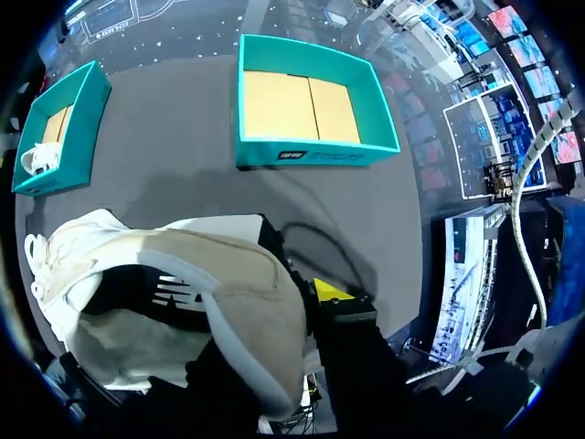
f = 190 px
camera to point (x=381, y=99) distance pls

42.1 centimetres

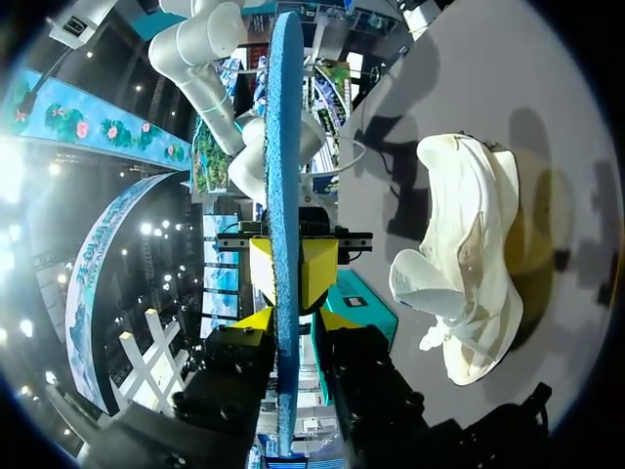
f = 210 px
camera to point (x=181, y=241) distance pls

549.9 centimetres

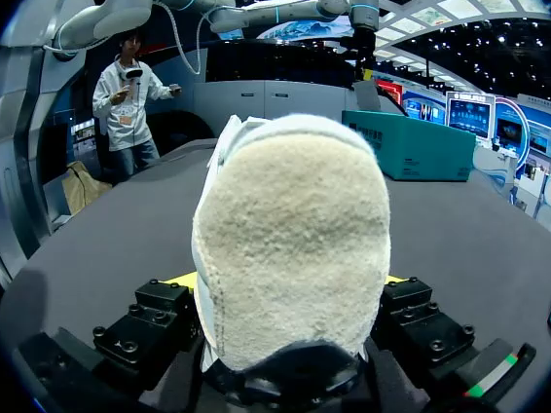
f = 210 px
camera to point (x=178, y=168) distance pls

46.7 centimetres

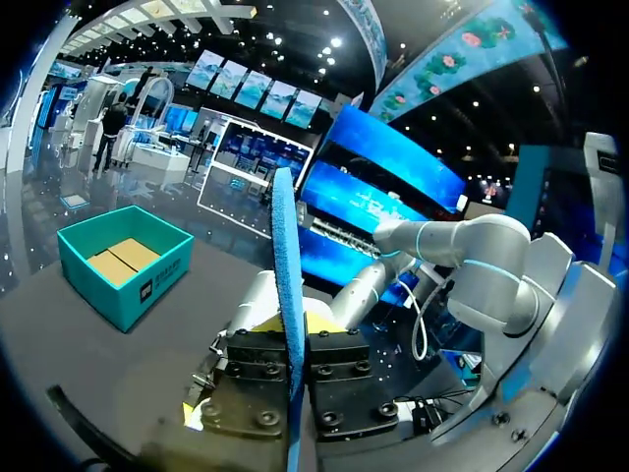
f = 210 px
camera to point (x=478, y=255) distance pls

23.5 centimetres

